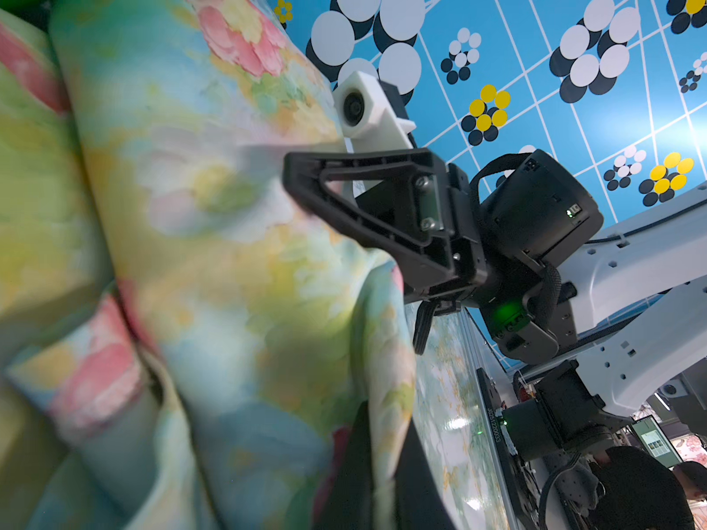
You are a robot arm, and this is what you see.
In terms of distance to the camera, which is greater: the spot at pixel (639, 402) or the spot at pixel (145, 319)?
The spot at pixel (639, 402).

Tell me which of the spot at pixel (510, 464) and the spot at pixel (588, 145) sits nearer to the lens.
The spot at pixel (510, 464).

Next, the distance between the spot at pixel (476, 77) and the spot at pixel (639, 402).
20.0 inches.

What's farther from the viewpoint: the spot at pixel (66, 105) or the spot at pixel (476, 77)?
The spot at pixel (476, 77).

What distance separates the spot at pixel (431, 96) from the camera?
20.9 inches.

